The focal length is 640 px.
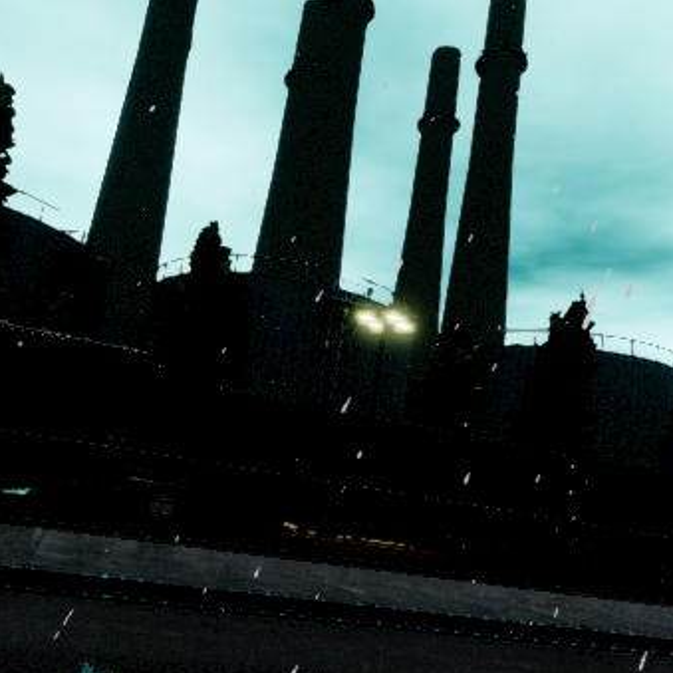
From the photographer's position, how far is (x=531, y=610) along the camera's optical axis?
1413 centimetres

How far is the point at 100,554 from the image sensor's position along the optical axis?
1172 centimetres

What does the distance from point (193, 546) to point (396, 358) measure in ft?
84.0

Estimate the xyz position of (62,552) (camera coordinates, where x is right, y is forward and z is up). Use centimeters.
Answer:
(-516, 1121, -409)

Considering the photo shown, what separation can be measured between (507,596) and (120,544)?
31.4 feet

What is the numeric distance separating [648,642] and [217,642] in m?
9.57

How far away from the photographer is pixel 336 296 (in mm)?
35216

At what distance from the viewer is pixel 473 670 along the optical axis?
8911 millimetres

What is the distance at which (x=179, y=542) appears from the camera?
648 inches

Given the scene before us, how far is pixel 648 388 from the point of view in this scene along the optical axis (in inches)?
1730

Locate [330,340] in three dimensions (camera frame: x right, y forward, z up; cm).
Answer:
(-52, 3680, -42)

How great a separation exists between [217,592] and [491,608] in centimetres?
635

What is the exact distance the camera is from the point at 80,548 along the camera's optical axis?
12.0 metres

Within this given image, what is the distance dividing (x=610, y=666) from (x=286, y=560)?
7638 mm

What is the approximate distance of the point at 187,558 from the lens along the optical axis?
1315 centimetres

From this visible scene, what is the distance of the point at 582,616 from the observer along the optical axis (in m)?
14.6

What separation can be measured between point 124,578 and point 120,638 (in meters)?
2.41

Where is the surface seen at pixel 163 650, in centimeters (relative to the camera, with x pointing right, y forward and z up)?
(-209, 720, -379)
